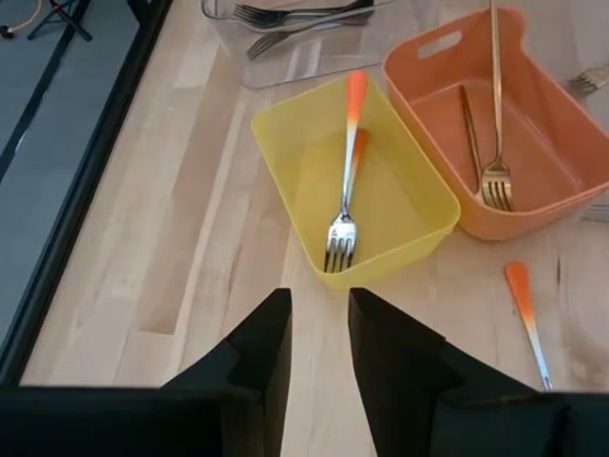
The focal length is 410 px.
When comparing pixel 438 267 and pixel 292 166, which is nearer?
pixel 438 267

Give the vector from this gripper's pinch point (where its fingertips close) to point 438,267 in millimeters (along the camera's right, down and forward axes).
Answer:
(116, 15, 267)

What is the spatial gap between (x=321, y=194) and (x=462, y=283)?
0.519 feet

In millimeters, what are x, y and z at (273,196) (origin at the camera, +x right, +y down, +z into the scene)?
(-33, -34, 434)

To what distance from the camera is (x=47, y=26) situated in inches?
82.71

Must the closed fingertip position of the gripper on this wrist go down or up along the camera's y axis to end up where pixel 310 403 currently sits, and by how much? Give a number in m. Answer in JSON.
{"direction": "down", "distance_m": 0.125}

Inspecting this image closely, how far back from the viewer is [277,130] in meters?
0.419

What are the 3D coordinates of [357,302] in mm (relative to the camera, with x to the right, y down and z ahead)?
(12, 17, 97)

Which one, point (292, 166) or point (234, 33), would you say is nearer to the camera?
point (292, 166)

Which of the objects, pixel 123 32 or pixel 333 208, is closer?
pixel 333 208

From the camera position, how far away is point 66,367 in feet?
1.246

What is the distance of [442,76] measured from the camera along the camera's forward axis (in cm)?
44.7

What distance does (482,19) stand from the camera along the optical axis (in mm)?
406

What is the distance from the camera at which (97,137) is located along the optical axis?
48.9cm

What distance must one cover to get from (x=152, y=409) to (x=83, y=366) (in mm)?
415

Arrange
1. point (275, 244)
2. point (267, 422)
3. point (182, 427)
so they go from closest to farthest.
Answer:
point (182, 427) → point (267, 422) → point (275, 244)

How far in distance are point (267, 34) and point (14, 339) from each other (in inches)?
18.16

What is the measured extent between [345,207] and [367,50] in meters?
0.235

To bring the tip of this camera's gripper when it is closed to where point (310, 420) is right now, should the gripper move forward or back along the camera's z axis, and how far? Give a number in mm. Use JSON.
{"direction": "forward", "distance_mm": 225}

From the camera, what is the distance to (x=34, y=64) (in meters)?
1.974

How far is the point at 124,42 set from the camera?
1.939m

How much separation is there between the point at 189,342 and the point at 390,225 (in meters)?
0.219

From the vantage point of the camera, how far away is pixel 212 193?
1.465 ft

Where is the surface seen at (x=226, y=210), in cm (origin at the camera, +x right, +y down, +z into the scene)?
(-8.3, -1.9, 43.5)

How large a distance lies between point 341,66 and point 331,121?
10.3 cm

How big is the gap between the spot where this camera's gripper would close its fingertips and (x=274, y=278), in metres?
0.286

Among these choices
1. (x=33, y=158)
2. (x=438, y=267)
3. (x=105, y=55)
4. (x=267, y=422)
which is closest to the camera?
(x=267, y=422)
